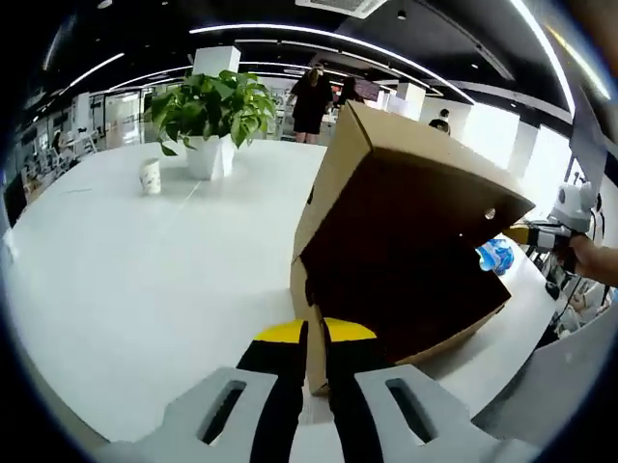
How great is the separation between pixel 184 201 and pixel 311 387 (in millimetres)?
447

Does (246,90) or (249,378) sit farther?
(246,90)

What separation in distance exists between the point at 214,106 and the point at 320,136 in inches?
110.10

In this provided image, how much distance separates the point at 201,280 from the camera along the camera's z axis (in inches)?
9.86

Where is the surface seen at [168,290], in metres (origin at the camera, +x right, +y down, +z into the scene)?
(-0.205, 0.084, 0.219)

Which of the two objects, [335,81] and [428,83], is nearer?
[428,83]

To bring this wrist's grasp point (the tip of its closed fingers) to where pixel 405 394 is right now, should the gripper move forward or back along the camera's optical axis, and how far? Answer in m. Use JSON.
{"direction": "back", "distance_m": 0.079}

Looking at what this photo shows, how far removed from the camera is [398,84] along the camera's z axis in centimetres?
531.7

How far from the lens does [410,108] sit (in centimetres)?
323.9

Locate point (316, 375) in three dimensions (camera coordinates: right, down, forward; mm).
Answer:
(0, 118, 135)

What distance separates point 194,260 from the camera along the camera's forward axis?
0.274 m

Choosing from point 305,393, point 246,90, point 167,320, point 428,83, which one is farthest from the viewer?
point 428,83

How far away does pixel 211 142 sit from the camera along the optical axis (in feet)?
1.402

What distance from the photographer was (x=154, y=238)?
11.32 inches

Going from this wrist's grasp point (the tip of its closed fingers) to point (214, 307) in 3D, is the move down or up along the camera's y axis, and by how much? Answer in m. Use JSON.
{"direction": "down", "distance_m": 0.047}

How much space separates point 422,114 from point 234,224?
747.5 cm

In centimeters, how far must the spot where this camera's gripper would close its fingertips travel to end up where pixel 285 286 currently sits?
15.9

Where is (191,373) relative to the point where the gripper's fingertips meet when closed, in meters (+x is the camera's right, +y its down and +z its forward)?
(-0.130, 0.103, 0.021)

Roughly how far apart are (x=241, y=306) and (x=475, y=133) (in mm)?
6224

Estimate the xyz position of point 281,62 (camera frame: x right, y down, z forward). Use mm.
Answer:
(-1092, -5254, 4722)

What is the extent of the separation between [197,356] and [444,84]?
6720 mm

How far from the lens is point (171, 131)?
1.224 ft

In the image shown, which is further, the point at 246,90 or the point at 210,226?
the point at 246,90

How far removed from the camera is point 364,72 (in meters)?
5.261

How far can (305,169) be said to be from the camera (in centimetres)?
68.6

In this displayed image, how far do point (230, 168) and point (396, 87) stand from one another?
7707 millimetres

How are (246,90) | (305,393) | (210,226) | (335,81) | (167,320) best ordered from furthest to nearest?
(335,81) → (246,90) → (210,226) → (167,320) → (305,393)
